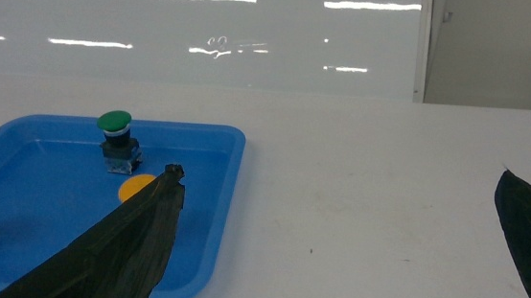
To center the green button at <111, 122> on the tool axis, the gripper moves 237 mm left and 175 mm down.
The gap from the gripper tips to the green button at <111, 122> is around 414 mm.
